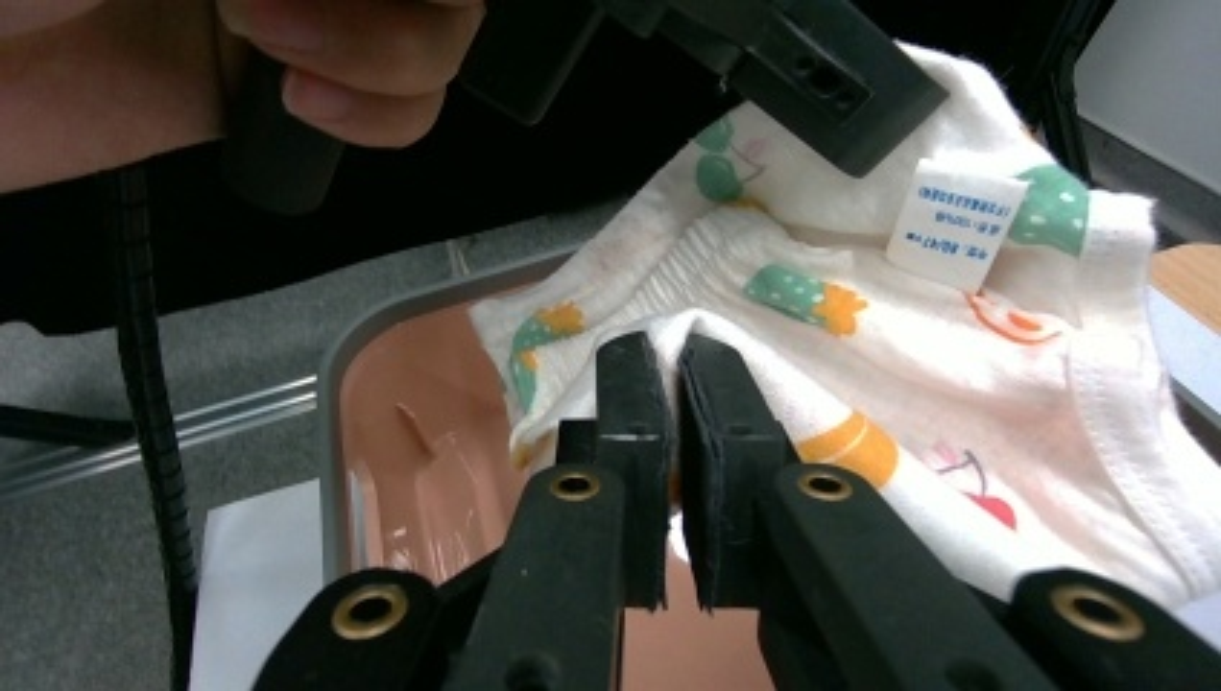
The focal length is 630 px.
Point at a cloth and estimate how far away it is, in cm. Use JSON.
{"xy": [980, 395], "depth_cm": 9.7}
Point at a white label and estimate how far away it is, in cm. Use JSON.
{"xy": [960, 205], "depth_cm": 11.5}
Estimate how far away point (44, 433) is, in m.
1.06
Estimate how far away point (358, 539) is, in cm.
20.8
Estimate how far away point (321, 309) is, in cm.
133.5
